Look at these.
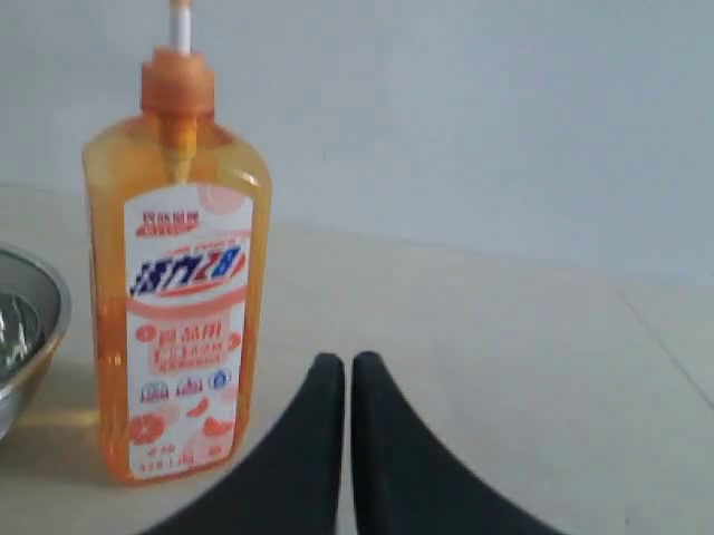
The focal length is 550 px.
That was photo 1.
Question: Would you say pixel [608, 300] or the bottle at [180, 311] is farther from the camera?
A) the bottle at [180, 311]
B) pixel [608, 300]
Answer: B) pixel [608, 300]

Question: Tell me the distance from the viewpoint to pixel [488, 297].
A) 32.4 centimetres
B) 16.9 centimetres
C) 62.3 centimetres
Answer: C) 62.3 centimetres

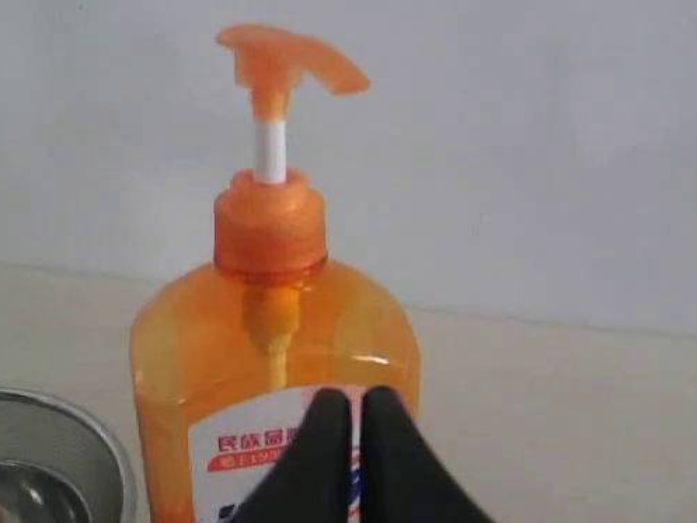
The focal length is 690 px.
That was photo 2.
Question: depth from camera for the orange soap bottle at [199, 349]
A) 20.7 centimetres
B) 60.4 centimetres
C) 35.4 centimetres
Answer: A) 20.7 centimetres

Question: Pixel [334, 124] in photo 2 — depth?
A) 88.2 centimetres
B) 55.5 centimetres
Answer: B) 55.5 centimetres

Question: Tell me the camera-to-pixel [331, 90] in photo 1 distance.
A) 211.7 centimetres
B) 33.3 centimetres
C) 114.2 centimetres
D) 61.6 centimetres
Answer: D) 61.6 centimetres

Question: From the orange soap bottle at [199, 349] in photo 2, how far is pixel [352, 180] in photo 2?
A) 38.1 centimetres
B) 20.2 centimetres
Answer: A) 38.1 centimetres

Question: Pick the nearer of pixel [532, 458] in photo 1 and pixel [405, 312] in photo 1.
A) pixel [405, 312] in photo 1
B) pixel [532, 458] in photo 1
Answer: B) pixel [532, 458] in photo 1

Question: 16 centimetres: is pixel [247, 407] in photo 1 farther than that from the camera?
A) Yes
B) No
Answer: A) Yes

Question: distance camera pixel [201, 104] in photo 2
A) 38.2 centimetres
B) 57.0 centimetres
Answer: B) 57.0 centimetres

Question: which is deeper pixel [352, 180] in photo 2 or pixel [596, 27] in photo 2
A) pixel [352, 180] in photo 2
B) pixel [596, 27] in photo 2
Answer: A) pixel [352, 180] in photo 2

